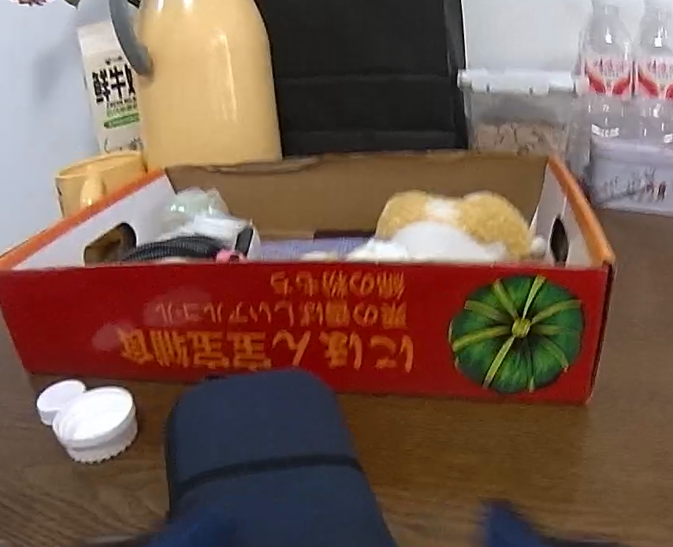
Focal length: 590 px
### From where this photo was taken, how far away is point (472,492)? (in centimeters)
about 20.9 cm

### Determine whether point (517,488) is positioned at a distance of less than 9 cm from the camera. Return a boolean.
false

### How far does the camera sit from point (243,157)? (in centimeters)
about 55.5 cm

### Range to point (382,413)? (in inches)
about 10.2 in

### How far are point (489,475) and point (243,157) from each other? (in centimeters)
about 41.7 cm

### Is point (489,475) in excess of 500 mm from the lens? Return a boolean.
false

